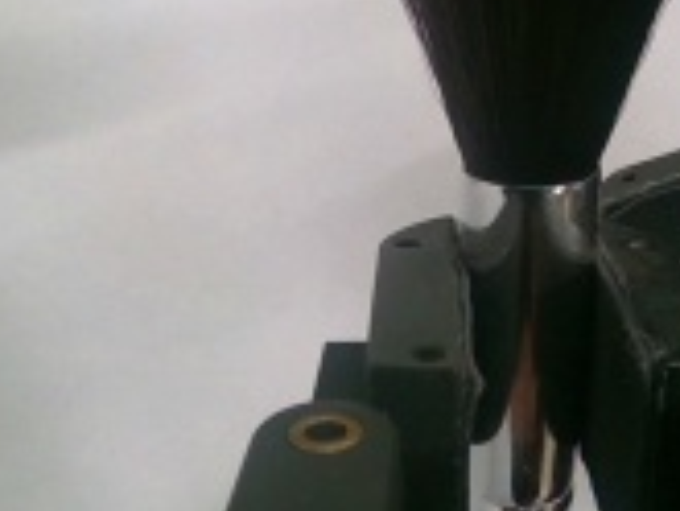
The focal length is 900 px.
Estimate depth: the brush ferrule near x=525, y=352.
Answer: 9.1 centimeters
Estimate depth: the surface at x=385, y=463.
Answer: 7.0 centimeters
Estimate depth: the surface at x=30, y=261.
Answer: 18.0 centimeters
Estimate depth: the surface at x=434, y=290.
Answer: 9.0 centimeters
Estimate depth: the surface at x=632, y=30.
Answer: 8.1 centimeters
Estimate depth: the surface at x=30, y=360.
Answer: 17.0 centimeters
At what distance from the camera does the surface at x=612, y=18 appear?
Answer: 8.0 centimeters
